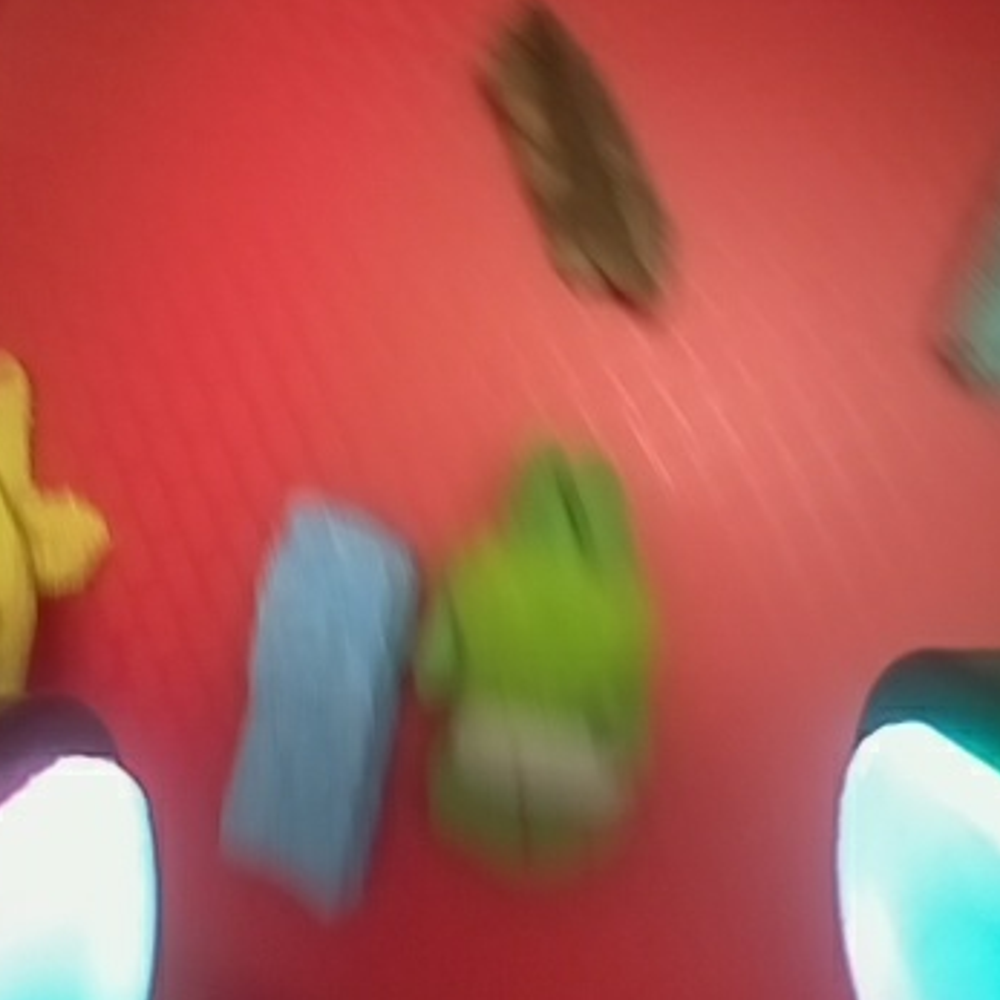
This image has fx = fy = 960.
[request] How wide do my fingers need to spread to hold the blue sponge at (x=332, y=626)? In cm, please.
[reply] 2.8 centimetres
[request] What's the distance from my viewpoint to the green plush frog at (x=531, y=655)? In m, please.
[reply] 0.168 metres
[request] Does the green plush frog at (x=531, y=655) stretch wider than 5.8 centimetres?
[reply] No
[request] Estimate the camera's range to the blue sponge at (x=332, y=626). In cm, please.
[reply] 18.6 centimetres
